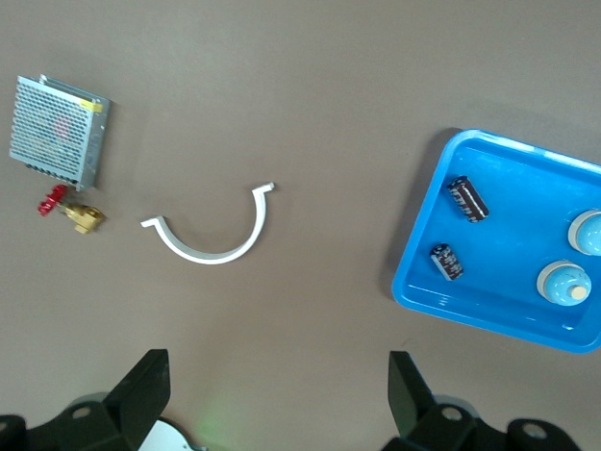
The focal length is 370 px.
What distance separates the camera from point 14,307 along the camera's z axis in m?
0.612

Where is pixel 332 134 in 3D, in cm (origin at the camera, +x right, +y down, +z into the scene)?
(4.3, -12.5, 51.1)

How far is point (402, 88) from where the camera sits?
19.29 inches

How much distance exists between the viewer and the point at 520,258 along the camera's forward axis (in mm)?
544

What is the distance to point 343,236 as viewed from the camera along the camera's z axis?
55.0 centimetres

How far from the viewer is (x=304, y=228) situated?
0.549m

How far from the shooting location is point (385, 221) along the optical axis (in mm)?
541

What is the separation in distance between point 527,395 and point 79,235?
76.8 centimetres

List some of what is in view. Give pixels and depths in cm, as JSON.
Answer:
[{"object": "brass valve", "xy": [74, 208], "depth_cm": 54.1}]

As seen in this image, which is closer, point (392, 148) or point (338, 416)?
point (392, 148)

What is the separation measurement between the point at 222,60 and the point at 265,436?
61.9 cm

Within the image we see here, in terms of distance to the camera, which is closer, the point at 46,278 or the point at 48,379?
the point at 46,278

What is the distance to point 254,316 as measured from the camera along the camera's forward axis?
23.38 inches

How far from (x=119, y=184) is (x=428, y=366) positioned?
1.839 feet

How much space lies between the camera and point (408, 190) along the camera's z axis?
1.729 feet

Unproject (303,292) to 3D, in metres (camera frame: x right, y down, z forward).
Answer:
(0.004, 0.105, 0.579)

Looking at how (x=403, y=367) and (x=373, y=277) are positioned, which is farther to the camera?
(x=373, y=277)

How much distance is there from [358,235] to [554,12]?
369mm
